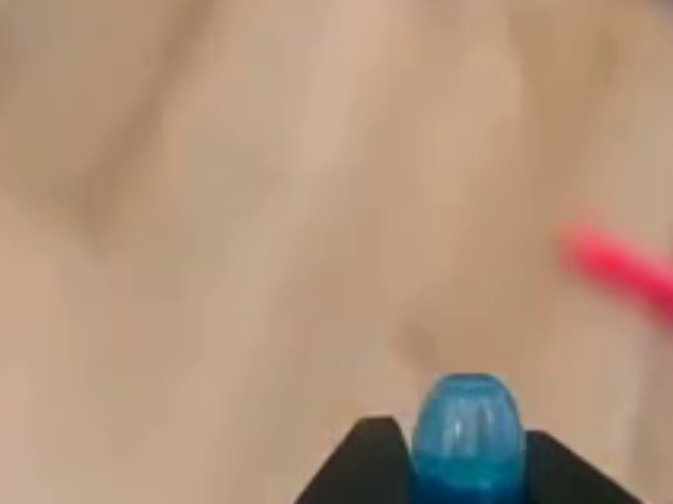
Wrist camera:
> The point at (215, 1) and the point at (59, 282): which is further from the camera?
The point at (215, 1)
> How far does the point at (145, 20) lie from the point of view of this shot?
296 millimetres
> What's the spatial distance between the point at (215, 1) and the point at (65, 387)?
125 millimetres
